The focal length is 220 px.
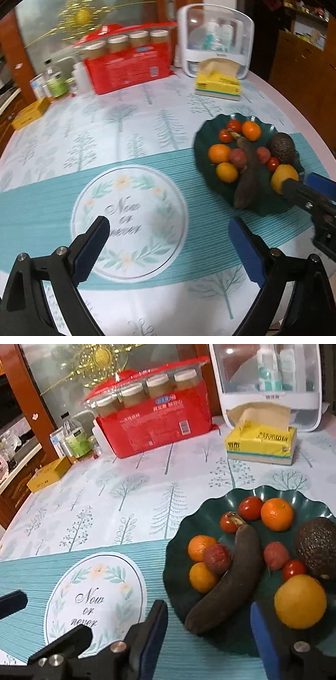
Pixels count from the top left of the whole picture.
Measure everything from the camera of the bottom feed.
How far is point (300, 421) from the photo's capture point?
44.6 centimetres

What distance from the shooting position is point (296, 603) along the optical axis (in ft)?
0.505

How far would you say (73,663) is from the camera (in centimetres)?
6.5

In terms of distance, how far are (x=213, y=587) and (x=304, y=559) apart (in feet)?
0.339

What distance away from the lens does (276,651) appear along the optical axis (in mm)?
61

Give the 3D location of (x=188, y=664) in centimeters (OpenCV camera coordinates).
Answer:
(1.5, 16.0, 18.9)

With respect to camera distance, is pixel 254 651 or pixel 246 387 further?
pixel 246 387

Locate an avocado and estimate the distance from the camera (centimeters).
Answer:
(319,549), 17.7 centimeters

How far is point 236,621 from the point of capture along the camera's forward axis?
0.196 m

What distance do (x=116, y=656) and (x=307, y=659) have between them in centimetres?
7.1

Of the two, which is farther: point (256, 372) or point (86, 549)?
point (256, 372)

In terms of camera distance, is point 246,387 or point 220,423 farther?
point 220,423

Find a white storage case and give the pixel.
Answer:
(265, 381)

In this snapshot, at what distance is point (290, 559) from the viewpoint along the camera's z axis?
0.208m

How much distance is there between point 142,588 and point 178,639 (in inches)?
3.58

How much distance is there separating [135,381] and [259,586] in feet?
1.720

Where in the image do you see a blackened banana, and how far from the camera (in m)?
[233, 574], 0.209 m

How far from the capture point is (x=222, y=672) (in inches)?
6.71

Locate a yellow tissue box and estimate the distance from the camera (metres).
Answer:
(262, 442), 0.370 metres

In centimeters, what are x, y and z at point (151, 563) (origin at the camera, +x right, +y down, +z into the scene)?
(-2.5, 7.3, 30.8)

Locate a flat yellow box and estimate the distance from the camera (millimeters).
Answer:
[48, 476], 710 millimeters

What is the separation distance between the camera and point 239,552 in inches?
8.85
